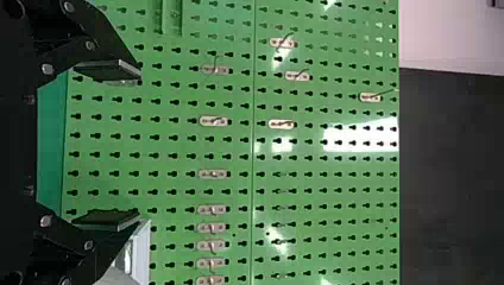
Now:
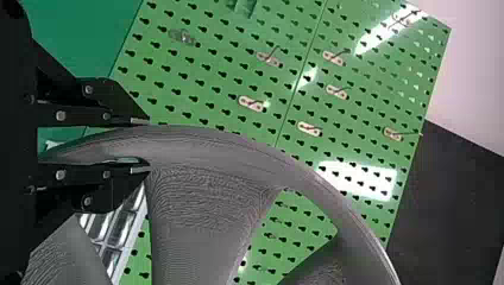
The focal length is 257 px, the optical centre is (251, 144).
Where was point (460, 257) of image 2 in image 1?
[481, 191]
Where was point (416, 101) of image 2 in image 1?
[385, 54]
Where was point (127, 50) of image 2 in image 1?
[72, 114]
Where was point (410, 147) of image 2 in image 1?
[393, 104]
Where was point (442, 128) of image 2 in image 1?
[421, 70]
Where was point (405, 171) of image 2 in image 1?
[396, 129]
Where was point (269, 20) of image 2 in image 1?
[202, 29]
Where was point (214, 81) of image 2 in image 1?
[169, 112]
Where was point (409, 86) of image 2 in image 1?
[372, 40]
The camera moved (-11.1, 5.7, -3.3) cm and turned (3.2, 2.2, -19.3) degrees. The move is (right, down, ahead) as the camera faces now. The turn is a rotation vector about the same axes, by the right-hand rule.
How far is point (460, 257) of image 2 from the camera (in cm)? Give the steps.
In image 1: (481, 191)
Lens distortion: small
Without the rotation = (481, 191) rotated by (-3.2, -2.2, 19.3) degrees = (438, 275)
Parallax in x = 438 − 460 = -22 px
Pixels from centre = 438 − 251 = 187 px
Depth = (focal length × move right − pixels from centre × move ahead) ÷ parallax = (257 × (-11.1) − 187 × (-3.3)) ÷ (-22) = (-2852.7 − (-617.1)) ÷ (-22) = -2235.6 ÷ (-22) = 101.6 cm
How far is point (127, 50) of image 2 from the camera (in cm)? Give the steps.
In image 1: (72, 114)
Lens distortion: small
Without the rotation = (72, 114) rotated by (-3.2, -2.2, 19.3) degrees = (77, 68)
Parallax in x = 77 − 127 = -50 px
Pixels from centre = 77 − 251 = -174 px
Depth = (focal length × move right − pixels from centre × move ahead) ÷ parallax = (257 × (-11.1) − (-174) × (-3.3)) ÷ (-50) = (-2852.7 − 574.2) ÷ (-50) = -3426.9 ÷ (-50) = 68.5 cm
